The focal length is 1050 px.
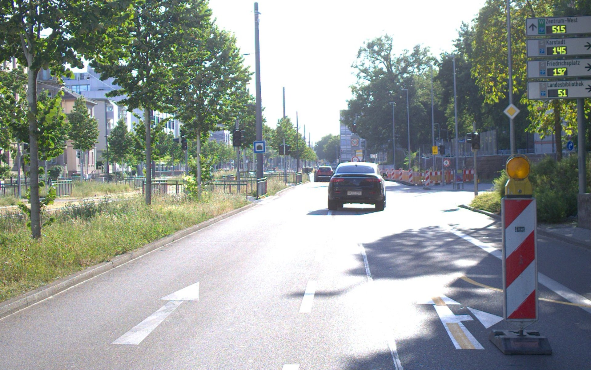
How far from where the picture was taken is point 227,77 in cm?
3668

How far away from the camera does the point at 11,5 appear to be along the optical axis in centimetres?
1641

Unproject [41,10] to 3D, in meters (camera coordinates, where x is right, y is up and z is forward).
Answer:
(-3.91, 2.62, 16.32)

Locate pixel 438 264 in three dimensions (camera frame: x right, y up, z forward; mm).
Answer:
(2325, -1330, 16930)

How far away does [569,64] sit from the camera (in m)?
28.1

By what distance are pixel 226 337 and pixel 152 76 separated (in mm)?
17828

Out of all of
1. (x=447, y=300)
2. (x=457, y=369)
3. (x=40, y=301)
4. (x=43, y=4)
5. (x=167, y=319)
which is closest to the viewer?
(x=457, y=369)

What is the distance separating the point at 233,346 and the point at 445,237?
14.6 metres

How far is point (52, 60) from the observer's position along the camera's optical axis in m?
16.5

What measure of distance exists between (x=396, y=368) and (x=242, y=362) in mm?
1229

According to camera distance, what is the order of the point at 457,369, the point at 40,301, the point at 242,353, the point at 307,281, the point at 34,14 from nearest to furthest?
the point at 457,369
the point at 242,353
the point at 40,301
the point at 307,281
the point at 34,14

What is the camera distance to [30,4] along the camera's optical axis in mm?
16178

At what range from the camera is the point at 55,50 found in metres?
16.6

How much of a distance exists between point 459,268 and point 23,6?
27.2ft

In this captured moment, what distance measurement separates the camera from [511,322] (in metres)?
10.8

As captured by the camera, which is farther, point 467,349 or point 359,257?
point 359,257

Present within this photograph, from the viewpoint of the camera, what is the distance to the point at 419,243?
21237 millimetres

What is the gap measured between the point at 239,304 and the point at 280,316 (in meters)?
1.08

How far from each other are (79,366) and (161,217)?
57.6ft

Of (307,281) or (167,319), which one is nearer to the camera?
(167,319)

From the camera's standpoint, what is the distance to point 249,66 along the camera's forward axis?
36.3 m

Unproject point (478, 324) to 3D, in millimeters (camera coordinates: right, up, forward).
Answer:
(1870, -1430, 10645)
